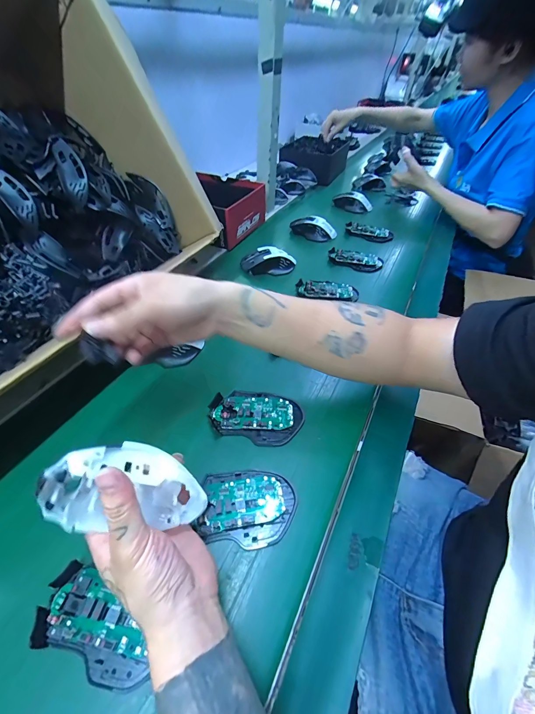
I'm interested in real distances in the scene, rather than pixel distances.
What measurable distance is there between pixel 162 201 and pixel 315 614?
22.57 inches

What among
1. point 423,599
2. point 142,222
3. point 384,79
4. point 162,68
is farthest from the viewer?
point 384,79

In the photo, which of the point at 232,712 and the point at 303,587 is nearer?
the point at 232,712

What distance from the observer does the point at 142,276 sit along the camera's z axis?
0.282 metres

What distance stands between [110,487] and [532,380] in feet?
1.001

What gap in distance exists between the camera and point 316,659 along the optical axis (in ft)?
0.833

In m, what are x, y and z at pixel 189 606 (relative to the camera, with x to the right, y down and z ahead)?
(-0.052, 0.166, 0.203)

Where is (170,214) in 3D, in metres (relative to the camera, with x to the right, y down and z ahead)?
(-0.161, -0.235, 0.506)

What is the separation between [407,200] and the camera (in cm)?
92.6

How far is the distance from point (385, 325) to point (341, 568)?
0.243 meters

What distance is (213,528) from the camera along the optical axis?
0.300 m

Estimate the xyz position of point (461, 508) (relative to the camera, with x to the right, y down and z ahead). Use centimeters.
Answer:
(28.0, 21.9, 44.2)

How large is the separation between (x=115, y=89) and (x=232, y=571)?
2.005 feet

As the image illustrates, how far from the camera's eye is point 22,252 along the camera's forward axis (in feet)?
1.337

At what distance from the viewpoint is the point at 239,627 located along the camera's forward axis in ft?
0.836

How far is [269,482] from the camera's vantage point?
330 mm

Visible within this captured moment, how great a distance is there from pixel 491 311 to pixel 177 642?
33.9cm

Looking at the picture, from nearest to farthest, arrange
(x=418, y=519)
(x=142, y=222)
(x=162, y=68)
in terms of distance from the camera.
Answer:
1. (x=418, y=519)
2. (x=142, y=222)
3. (x=162, y=68)

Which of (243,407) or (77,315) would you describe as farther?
(243,407)

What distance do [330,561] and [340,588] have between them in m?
0.022

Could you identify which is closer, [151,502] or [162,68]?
[151,502]

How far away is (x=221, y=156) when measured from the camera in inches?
41.60

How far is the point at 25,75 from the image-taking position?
1.410 ft
